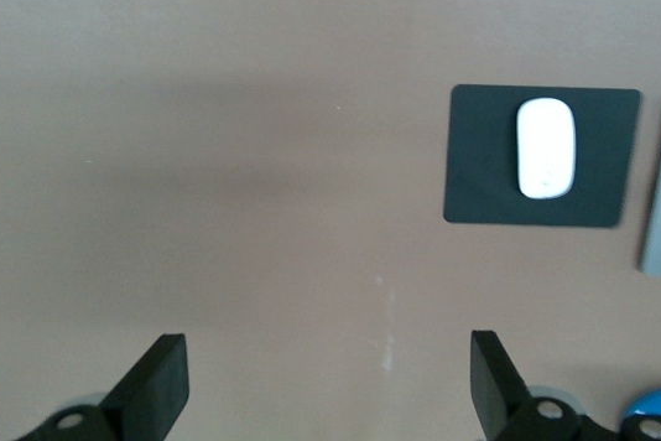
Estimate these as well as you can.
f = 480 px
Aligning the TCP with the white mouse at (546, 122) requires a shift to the right.
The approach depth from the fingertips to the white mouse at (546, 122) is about 35.9 cm.
